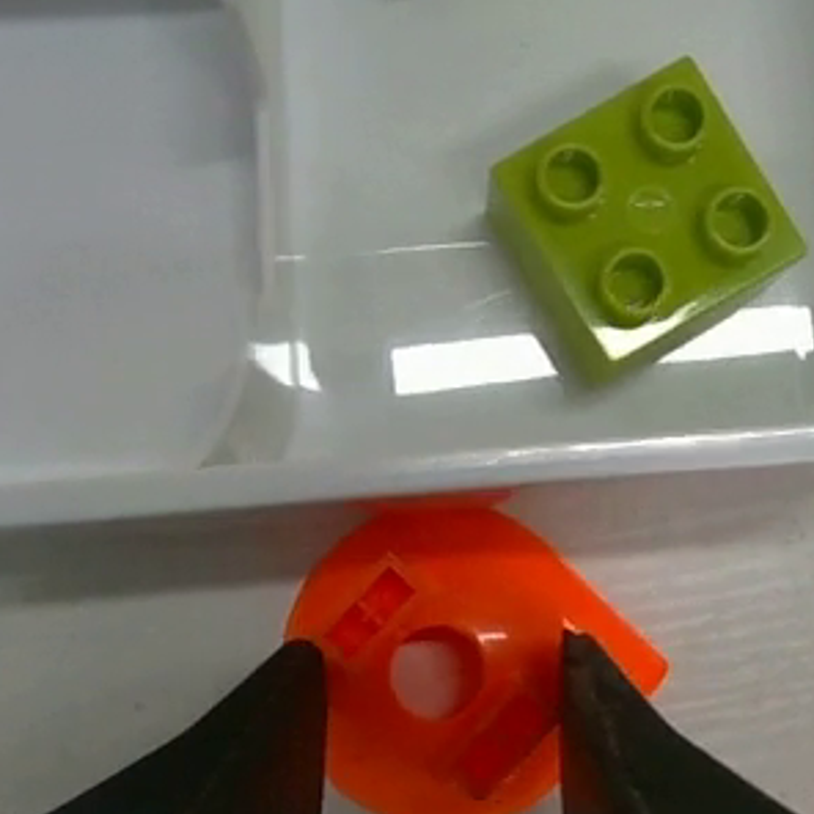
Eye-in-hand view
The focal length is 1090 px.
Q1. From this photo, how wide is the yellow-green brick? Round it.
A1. approximately 4 cm

